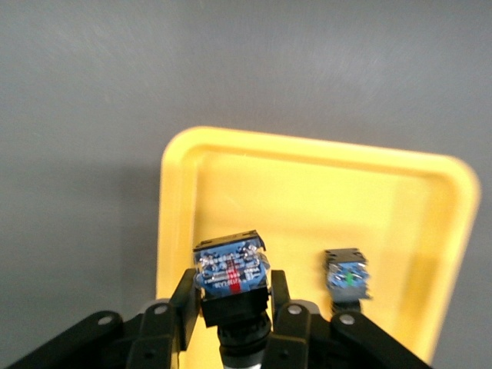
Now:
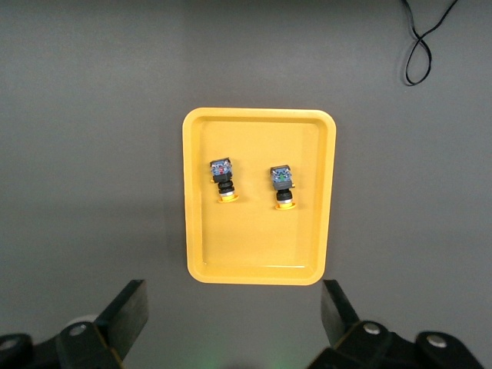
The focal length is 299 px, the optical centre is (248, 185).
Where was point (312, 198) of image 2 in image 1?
[394, 310]
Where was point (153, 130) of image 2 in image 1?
[109, 158]
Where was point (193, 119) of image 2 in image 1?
[186, 149]
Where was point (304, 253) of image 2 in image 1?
out of view
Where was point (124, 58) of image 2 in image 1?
[60, 11]
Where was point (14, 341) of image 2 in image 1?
on the gripper
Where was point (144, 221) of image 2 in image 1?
[86, 314]
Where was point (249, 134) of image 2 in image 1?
[292, 185]
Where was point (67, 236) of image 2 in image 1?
out of view
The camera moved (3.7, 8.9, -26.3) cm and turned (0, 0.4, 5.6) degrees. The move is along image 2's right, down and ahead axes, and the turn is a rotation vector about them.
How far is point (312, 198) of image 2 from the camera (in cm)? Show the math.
In image 1: (394, 310)
Lens distortion: small
Corrected for the turn = (394, 310) rotated by (0, -0.4, -5.6) degrees = (403, 295)
Disparity in y = 295 - 198 = 97 px
Pixels from centre = 295 - 185 = 110 px
Depth = (focal length × move down - pixels from centre × move ahead) / disparity = (299 × 8.9 - 110 × (-26.3)) / 97 = (2661.1 - (-2893)) / 97 = 5554.1 / 97 = 57.3 cm
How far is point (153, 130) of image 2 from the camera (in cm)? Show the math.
In image 1: (109, 158)
Lens distortion: small
Corrected for the turn = (109, 158) rotated by (0, -0.4, -5.6) degrees = (104, 172)
Disparity in x = 104 - 153 = -49 px
Pixels from centre = 104 - 248 = -144 px
Depth = (focal length × move right - pixels from centre × move ahead) / disparity = (299 × 3.7 - (-144) × (-26.3)) / (-49) = (1106.3 - 3787.2) / (-49) = -2680.9 / (-49) = 54.7 cm
